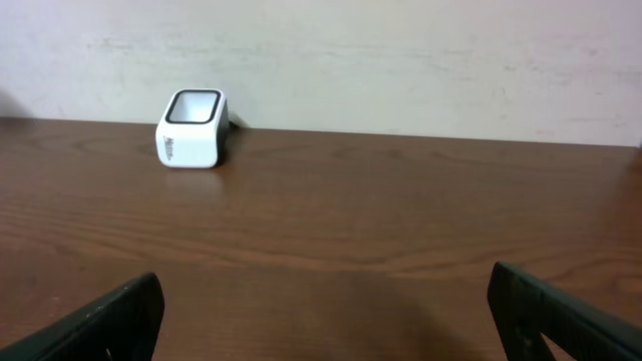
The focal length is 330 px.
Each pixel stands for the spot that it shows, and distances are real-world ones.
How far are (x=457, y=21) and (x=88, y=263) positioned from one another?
587 millimetres

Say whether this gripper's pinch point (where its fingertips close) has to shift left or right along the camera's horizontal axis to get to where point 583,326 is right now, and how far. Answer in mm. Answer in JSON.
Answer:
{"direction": "right", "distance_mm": 52}

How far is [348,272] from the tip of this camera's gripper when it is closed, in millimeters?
232

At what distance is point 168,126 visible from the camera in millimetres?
461

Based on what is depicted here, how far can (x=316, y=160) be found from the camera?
1.687ft

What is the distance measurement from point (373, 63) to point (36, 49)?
595 mm

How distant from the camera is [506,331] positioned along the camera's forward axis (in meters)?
0.088

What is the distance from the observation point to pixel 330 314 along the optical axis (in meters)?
0.277

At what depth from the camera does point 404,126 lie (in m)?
0.601

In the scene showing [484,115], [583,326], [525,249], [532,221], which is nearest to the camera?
[583,326]

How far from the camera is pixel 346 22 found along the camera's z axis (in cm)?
51.7

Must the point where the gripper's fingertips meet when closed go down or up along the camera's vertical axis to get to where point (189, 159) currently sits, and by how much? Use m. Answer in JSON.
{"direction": "up", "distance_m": 0.063}

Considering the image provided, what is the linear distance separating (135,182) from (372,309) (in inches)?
14.26

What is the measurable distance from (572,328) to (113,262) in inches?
14.43

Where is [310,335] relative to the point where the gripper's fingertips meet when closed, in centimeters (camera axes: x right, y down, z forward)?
(-0.6, 9.1, 16.6)

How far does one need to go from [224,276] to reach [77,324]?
25.8 centimetres

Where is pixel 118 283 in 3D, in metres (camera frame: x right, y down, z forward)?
(-0.186, 0.097, 0.301)

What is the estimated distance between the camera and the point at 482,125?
0.590 meters

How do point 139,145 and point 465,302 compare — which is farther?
point 139,145

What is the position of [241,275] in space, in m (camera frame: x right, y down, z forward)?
(-0.074, 0.093, 0.313)

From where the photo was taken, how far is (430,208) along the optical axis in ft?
1.356

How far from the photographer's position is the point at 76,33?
555mm

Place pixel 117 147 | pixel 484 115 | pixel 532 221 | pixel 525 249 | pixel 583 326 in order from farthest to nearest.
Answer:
pixel 484 115, pixel 117 147, pixel 532 221, pixel 525 249, pixel 583 326

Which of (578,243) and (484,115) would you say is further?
(484,115)

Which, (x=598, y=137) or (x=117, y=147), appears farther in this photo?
(x=598, y=137)

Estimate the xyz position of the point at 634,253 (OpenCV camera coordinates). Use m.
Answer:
(0.341, 0.080, 0.348)

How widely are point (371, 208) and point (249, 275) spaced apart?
0.175m
